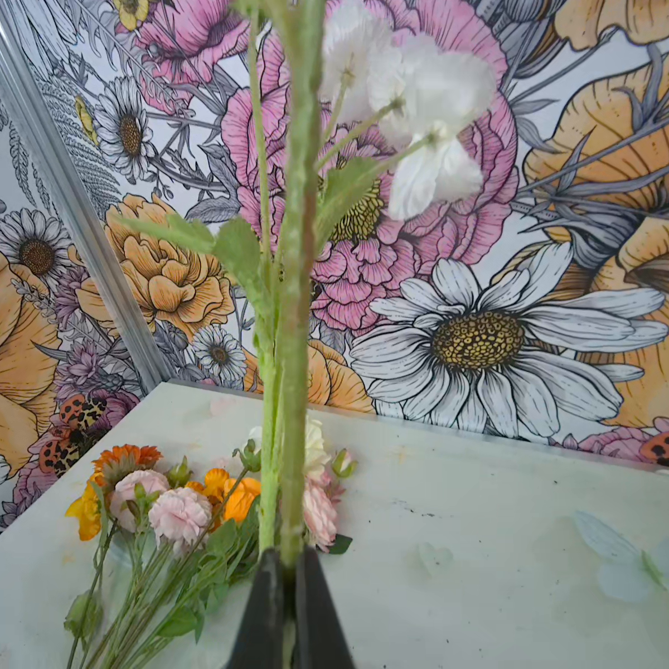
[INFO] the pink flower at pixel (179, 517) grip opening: 6.2 centimetres
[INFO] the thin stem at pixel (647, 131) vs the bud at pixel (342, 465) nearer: The thin stem
